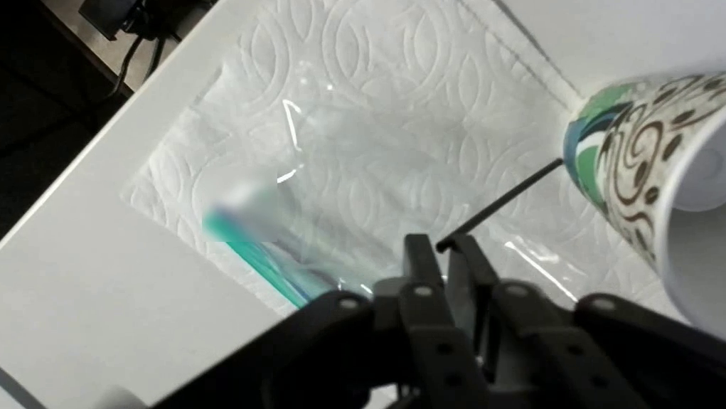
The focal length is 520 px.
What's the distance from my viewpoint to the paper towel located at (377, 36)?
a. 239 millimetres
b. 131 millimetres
a
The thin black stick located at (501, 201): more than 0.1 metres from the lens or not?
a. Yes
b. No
a
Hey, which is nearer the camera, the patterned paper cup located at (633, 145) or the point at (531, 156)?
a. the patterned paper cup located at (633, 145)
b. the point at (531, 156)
a
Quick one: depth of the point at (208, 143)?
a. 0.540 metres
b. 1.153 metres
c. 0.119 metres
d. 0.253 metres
d
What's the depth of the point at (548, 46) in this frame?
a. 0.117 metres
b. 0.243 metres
b
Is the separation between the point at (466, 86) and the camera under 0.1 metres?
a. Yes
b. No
b
